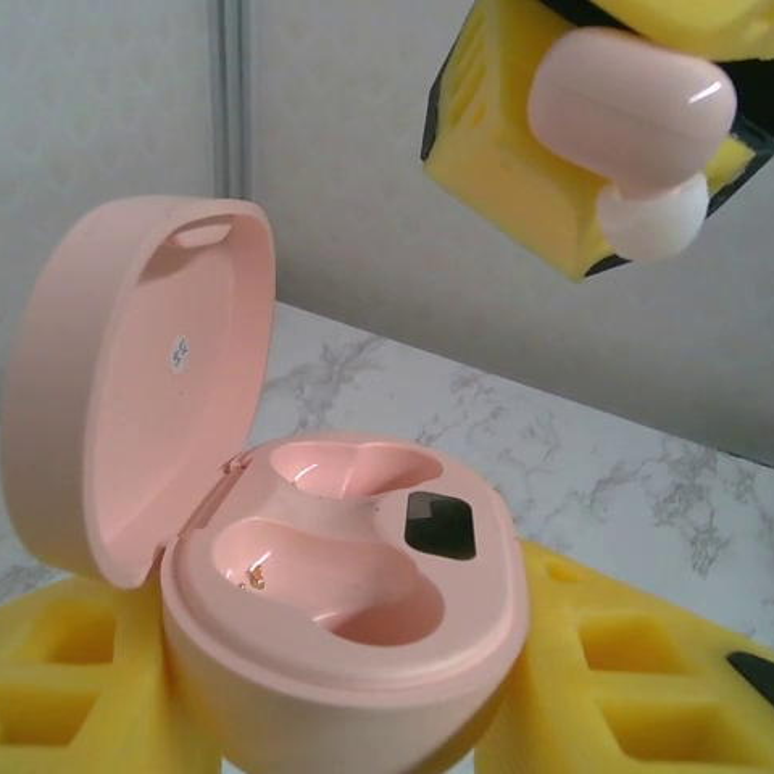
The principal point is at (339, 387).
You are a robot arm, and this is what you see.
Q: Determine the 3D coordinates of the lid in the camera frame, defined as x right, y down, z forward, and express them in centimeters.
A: (-2.3, -0.3, 7.1)
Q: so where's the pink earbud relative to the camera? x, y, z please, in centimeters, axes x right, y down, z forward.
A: (3.0, -2.8, 6.5)
